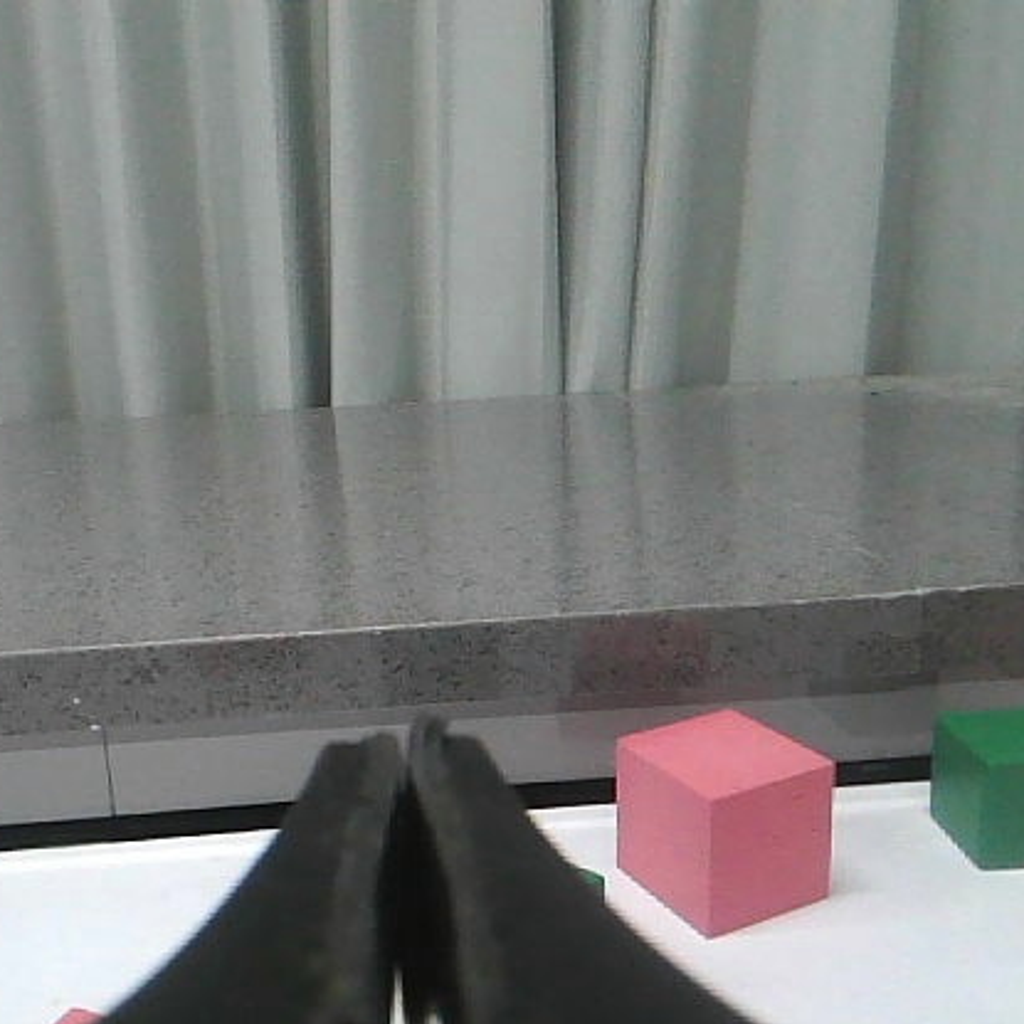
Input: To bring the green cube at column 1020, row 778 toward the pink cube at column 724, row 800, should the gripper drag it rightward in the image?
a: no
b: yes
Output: a
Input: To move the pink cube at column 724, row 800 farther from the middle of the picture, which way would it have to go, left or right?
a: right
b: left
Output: a
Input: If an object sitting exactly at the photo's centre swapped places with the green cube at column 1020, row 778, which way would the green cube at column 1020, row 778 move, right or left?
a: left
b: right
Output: a
